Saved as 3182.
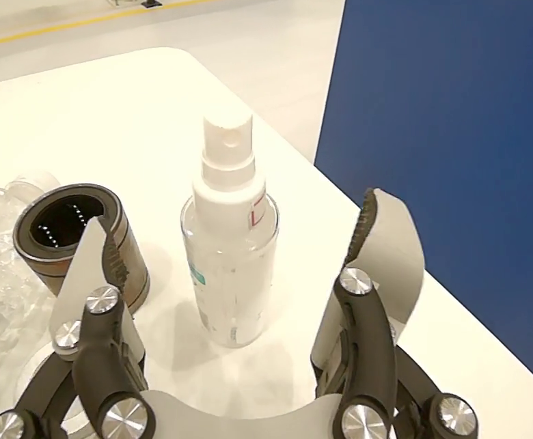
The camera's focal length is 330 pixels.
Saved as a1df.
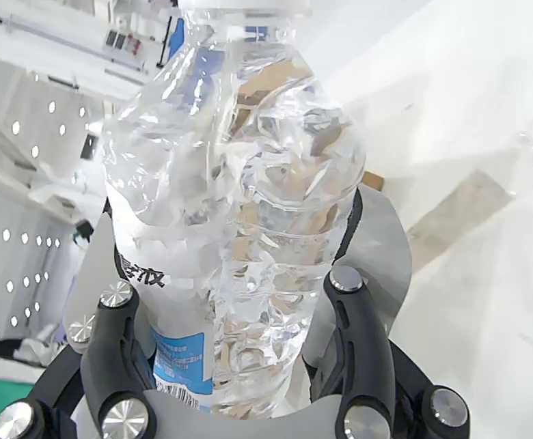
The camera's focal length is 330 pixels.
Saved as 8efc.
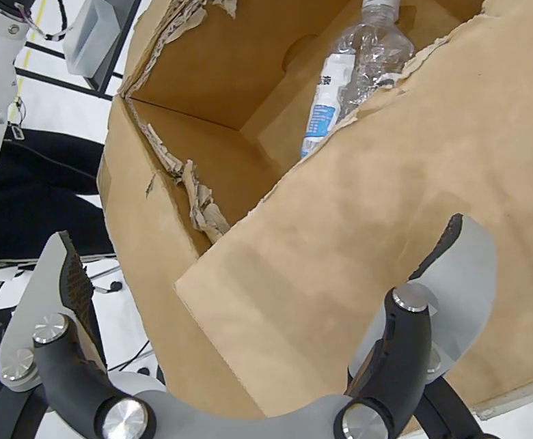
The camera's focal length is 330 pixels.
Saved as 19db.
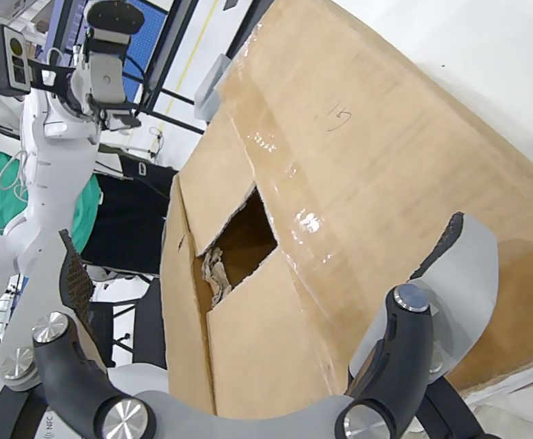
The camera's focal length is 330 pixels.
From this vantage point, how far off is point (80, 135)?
48.6cm.
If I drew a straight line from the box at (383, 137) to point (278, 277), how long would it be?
About 11.2cm, straight-line.
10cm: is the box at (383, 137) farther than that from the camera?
Yes.
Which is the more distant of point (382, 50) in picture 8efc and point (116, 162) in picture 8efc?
That would be point (116, 162) in picture 8efc.
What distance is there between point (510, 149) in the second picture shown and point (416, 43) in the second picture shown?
Around 22.6cm.
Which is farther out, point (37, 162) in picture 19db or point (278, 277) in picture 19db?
Looks like point (37, 162) in picture 19db.
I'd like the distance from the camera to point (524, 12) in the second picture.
That's 28.6cm.
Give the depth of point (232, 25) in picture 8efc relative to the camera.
Roughly 26.3cm.
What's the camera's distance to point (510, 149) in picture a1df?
Point (510, 149) in picture a1df sits about 27.8cm away.
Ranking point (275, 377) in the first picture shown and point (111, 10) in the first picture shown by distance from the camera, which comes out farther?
Point (111, 10) in the first picture shown is the farther one.
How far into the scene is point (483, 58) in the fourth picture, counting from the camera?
I'd estimate 28.3cm.
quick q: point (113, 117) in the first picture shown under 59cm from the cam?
Yes.
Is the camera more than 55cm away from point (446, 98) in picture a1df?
No.
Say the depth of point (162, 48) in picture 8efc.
Roughly 24.8cm.
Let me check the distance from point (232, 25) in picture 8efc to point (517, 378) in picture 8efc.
Around 29.3cm.
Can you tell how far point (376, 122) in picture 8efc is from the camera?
Point (376, 122) in picture 8efc sits about 14.9cm away.
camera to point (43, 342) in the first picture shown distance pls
I'd estimate 18.4cm.
